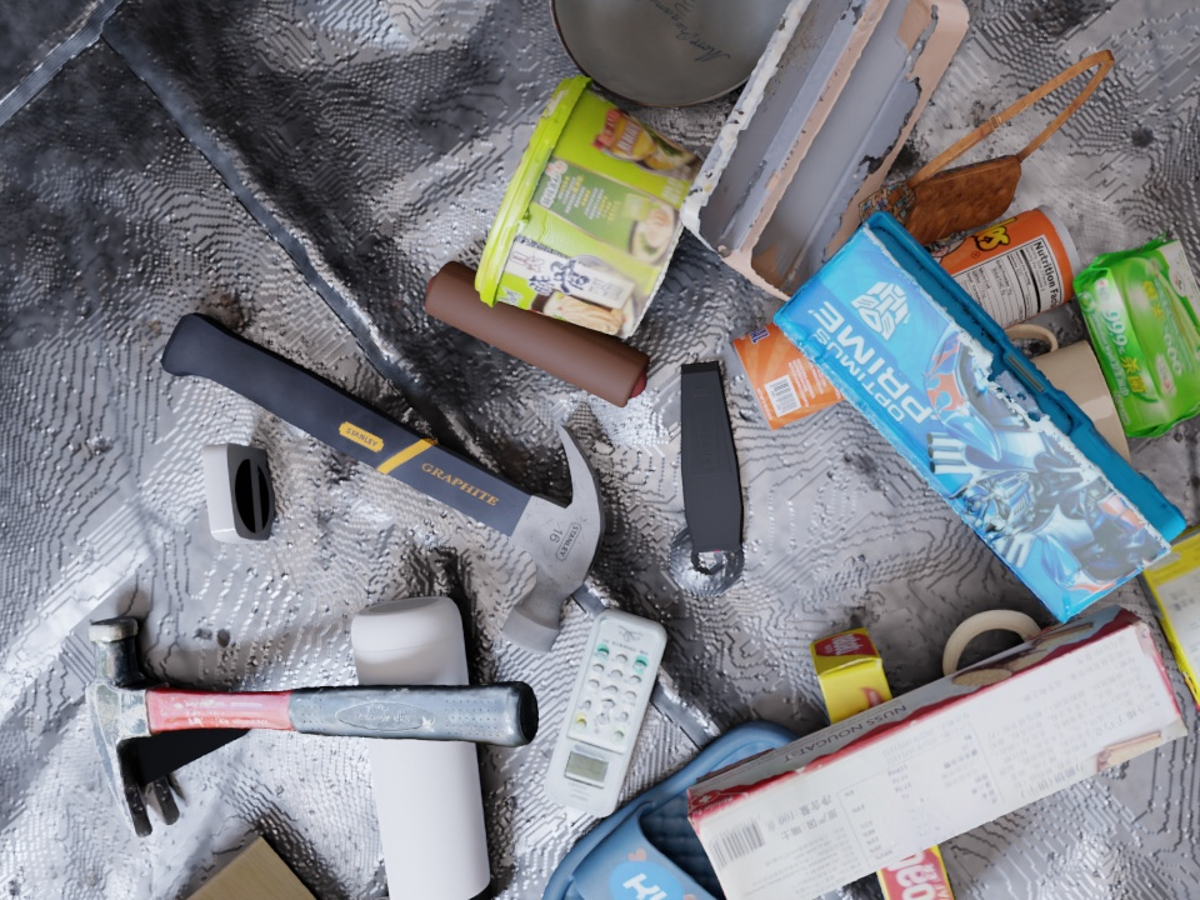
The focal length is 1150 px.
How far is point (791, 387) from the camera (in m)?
0.68
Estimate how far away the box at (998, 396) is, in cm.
64.0
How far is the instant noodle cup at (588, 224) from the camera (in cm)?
68.6
